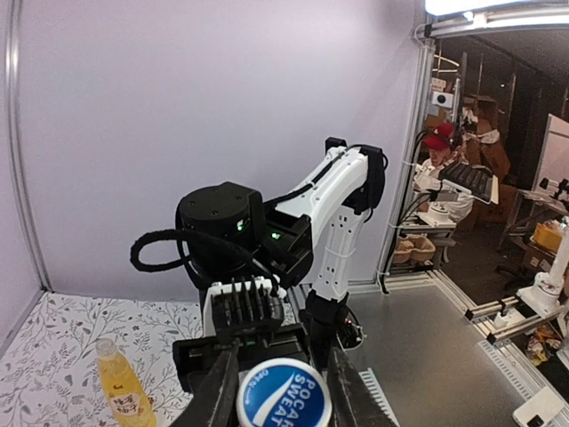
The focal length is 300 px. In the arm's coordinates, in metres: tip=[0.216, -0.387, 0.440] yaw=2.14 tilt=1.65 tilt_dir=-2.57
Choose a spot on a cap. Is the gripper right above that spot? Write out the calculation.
Cap: pixel (284, 397)
Going straight down, the gripper lands at: (282, 363)
Gap right in the picture ~ 0.001 m
Gap up in the picture ~ -0.015 m
Picture right, in the arm's axes = (cos(yaw), sin(yaw)) = (cos(2.14), sin(2.14)) = (-0.539, 0.842)
Picture up, in the arm's axes = (-sin(yaw), cos(yaw)) = (-0.842, -0.539)
Move = gap right * picture right + gap up * picture up = 0.001 * (-0.539, 0.842) + (-0.015) * (-0.842, -0.539) = (0.012, 0.009) m
Target = tip + move = (0.216, -0.387) + (0.012, 0.009) = (0.228, -0.378) m
Distance to move = sqrt(0.012**2 + 0.009**2) = 0.015 m
Lined up (within 0.02 m)? 0.015 < 0.02, so yes
